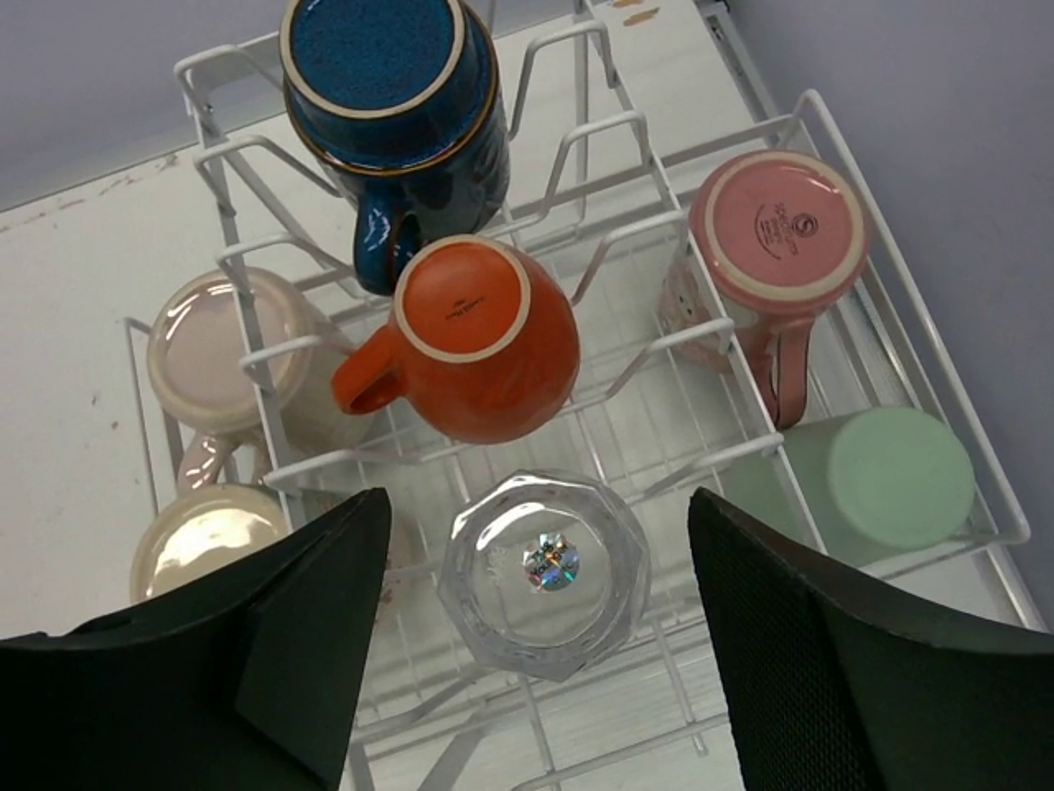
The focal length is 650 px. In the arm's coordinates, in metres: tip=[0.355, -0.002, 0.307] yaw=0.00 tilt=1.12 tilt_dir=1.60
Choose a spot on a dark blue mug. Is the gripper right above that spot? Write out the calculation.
Dark blue mug: at (387, 83)
Spot straight below the gripper: (572, 537)
Error right in the image ≈ -0.038 m
Error up in the image ≈ 0.104 m
Image right, in the arm's axes = (cos(yaw), sin(yaw)) = (cos(0.00), sin(0.00)) = (1.000, 0.000)
Image up, in the arm's axes = (-sin(yaw), cos(yaw)) = (0.000, 1.000)
Move = error right × image right + error up × image up = -0.038 × (1.000, 0.000) + 0.104 × (0.000, 1.000) = (-0.038, 0.104) m
New position = tip + move = (0.355, -0.002) + (-0.038, 0.104) = (0.317, 0.102) m
Length of the move = √((-0.038)² + 0.104²) = 0.111 m
Lined up (within 0.02 m)? 0.111 ≥ 0.02, so no
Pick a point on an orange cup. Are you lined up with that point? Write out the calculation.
Orange cup: at (485, 340)
Spot straight below the gripper: (572, 537)
Error right in the image ≈ -0.015 m
Error up in the image ≈ 0.041 m
Image right, in the arm's axes = (cos(yaw), sin(yaw)) = (cos(0.00), sin(0.00)) = (1.000, 0.000)
Image up, in the arm's axes = (-sin(yaw), cos(yaw)) = (0.000, 1.000)
Move = error right × image right + error up × image up = -0.015 × (1.000, 0.000) + 0.041 × (0.000, 1.000) = (-0.015, 0.041) m
New position = tip + move = (0.355, -0.002) + (-0.015, 0.041) = (0.340, 0.039) m
Length of the move = √((-0.015)² + 0.041²) = 0.044 m
Lined up (within 0.02 m)? 0.044 ≥ 0.02, so no
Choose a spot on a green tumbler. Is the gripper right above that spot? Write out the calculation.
Green tumbler: at (881, 478)
Spot straight below the gripper: (572, 537)
Error right in the image ≈ 0.132 m
Error up in the image ≈ 0.015 m
Image right, in the arm's axes = (cos(yaw), sin(yaw)) = (cos(0.00), sin(0.00)) = (1.000, 0.000)
Image up, in the arm's axes = (-sin(yaw), cos(yaw)) = (0.000, 1.000)
Move = error right × image right + error up × image up = 0.132 × (1.000, 0.000) + 0.015 × (0.000, 1.000) = (0.132, 0.015) m
New position = tip + move = (0.355, -0.002) + (0.132, 0.015) = (0.487, 0.013) m
Length of the move = √(0.132² + 0.015²) = 0.133 m
Lined up (within 0.02 m)? 0.133 ≥ 0.02, so no
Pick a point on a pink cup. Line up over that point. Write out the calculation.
Pink cup: at (776, 239)
Spot straight below the gripper: (572, 537)
Error right in the image ≈ 0.103 m
Error up in the image ≈ 0.130 m
Image right, in the arm's axes = (cos(yaw), sin(yaw)) = (cos(0.00), sin(0.00)) = (1.000, 0.000)
Image up, in the arm's axes = (-sin(yaw), cos(yaw)) = (0.000, 1.000)
Move = error right × image right + error up × image up = 0.103 × (1.000, 0.000) + 0.130 × (0.000, 1.000) = (0.103, 0.130) m
New position = tip + move = (0.355, -0.002) + (0.103, 0.130) = (0.458, 0.128) m
Length of the move = √(0.103² + 0.130²) = 0.166 m
Lined up before the move (within 0.02 m)? 0.166 ≥ 0.02, so no
